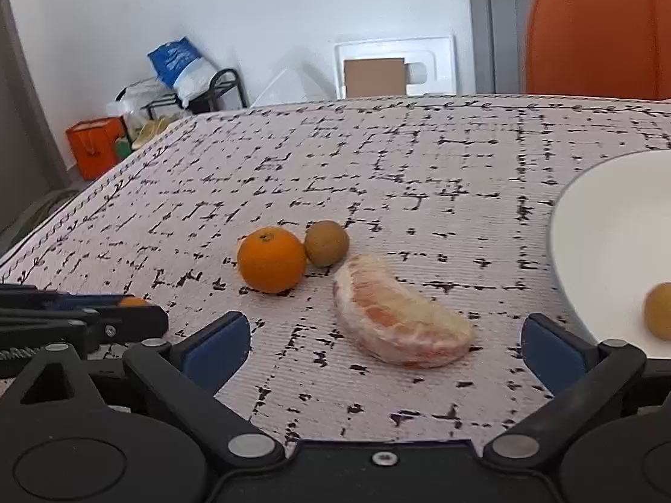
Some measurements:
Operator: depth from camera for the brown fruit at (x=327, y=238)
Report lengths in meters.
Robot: About 0.256 m
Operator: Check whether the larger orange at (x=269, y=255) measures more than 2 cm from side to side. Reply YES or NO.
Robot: YES
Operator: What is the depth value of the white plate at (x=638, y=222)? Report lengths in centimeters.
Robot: About 23.2 cm
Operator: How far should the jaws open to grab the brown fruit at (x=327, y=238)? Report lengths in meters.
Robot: About 0.026 m
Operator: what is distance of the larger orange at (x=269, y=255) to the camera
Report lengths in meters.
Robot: About 0.237 m
